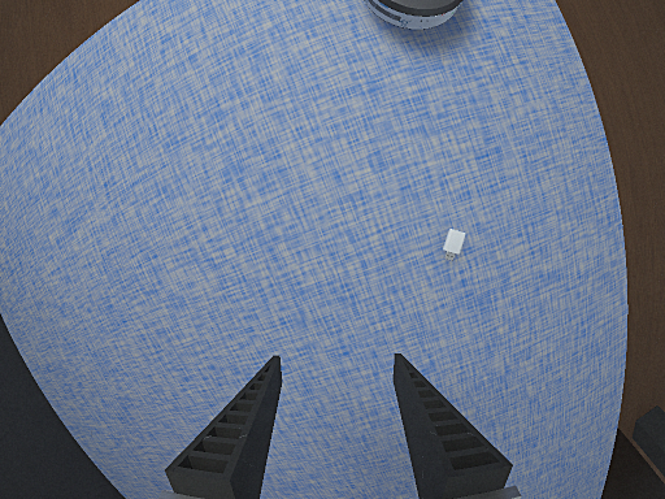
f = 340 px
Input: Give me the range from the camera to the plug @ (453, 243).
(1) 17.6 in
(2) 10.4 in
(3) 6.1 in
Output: 2
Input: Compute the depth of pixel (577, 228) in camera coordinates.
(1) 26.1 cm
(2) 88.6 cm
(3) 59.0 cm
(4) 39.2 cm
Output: 1
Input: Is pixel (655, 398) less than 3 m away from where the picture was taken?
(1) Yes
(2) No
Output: 1
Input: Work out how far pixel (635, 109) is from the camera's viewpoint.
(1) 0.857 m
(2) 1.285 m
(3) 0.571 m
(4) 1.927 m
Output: 1
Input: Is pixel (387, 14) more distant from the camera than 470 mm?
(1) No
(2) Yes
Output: 1
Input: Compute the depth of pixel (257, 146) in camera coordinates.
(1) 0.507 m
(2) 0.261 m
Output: 2
